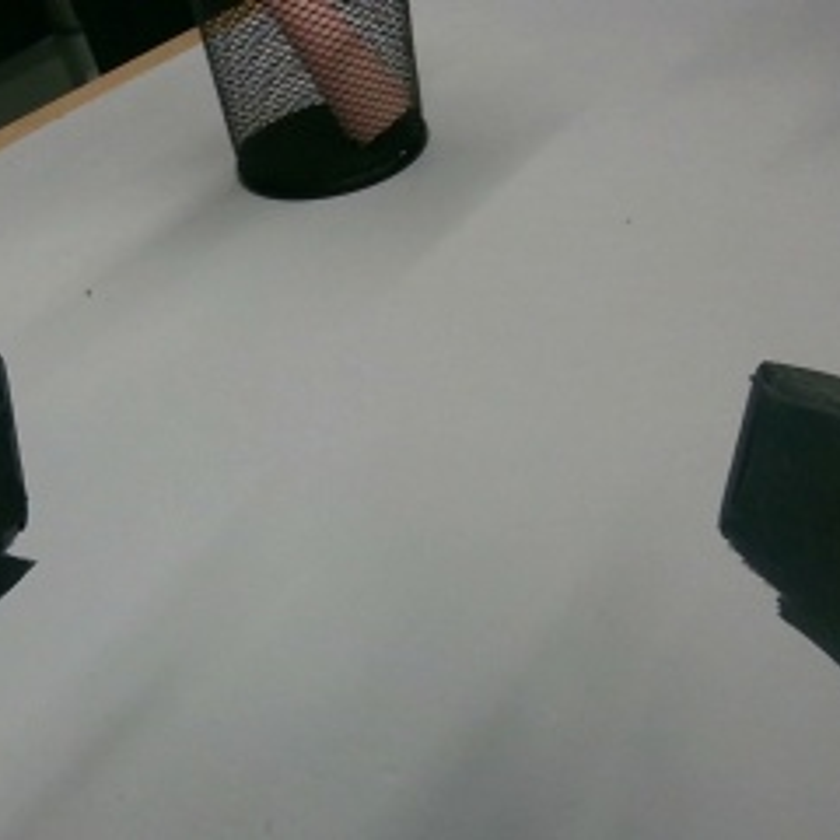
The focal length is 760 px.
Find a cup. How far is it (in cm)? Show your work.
Location: (320, 96)
Edges: (218, 99), (418, 99)
Size in pixels = 418 - 218 = 200 px
Actual size ~ 7.8 cm
Distance = focal length * actual size / size in pixels = 760 * 7.8 / 200 = 29.6 cm
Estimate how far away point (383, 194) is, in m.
0.30
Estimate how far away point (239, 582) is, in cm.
17.3
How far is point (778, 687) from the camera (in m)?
0.13
